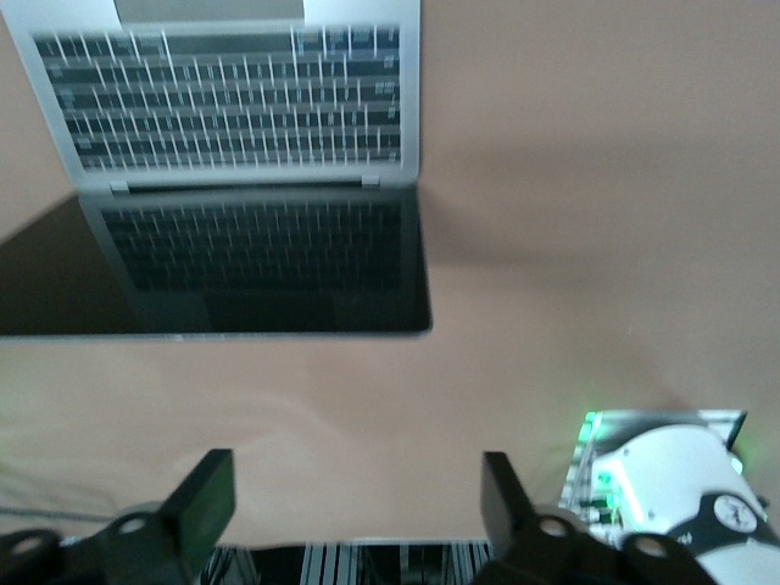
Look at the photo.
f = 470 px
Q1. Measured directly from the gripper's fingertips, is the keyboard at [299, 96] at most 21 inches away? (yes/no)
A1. yes

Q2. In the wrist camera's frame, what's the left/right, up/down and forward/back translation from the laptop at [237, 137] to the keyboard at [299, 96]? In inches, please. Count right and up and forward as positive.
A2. 2.1, 1.0, -0.6

